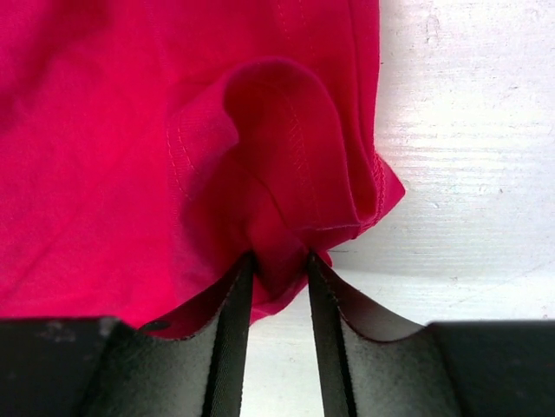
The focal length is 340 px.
Which one is more in the foreground, the spot at 434,162 or the spot at 52,333?
[A] the spot at 434,162
[B] the spot at 52,333
Answer: [B]
Give the depth of the spot at 228,402 relative to the camera.
[A] 83 millimetres
[B] 42 millimetres
Answer: [A]
Is the spot at 467,23 or the spot at 17,195 the nearer one?
[A] the spot at 17,195
[B] the spot at 467,23
Answer: [B]
